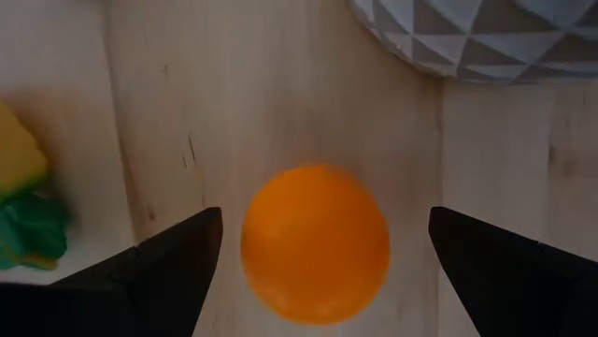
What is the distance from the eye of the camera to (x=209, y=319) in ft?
0.472

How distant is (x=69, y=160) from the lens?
0.131 metres

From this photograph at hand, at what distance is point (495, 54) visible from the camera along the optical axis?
0.072 meters

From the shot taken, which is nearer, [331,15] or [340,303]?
[340,303]

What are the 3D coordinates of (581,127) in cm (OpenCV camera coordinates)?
(12.0, -1.9, 12.8)

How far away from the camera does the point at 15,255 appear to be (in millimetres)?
112

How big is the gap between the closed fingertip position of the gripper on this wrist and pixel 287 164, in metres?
0.035

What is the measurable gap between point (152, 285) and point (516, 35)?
3.63 inches

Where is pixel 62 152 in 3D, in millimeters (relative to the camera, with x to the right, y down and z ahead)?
(-104, -8, 130)

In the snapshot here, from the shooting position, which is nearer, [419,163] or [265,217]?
[265,217]

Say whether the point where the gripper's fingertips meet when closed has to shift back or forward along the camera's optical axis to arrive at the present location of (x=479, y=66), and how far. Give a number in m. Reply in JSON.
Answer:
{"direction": "back", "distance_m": 0.027}

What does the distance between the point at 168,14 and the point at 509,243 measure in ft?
0.462

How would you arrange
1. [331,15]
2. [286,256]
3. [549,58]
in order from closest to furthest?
[549,58], [286,256], [331,15]

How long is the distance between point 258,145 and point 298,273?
0.194ft

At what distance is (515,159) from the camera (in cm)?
13.1

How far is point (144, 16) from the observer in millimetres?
121

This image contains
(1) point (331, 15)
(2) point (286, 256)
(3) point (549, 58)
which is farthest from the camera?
(1) point (331, 15)

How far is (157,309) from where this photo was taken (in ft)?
0.220

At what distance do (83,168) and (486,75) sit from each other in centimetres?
15.8

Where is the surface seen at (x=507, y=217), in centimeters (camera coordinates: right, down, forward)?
(9.3, 2.1, 13.5)

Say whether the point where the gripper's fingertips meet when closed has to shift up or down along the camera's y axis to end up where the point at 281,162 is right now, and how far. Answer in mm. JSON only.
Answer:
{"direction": "up", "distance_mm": 23}

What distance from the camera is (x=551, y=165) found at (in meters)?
0.131

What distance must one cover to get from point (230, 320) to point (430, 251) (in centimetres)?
9.9

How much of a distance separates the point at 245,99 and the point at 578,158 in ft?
0.480

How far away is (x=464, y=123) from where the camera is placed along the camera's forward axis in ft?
0.420

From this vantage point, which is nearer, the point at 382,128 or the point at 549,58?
the point at 549,58

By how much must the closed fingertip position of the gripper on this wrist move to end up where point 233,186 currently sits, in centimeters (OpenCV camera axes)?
(-4.0, -1.2, 2.3)
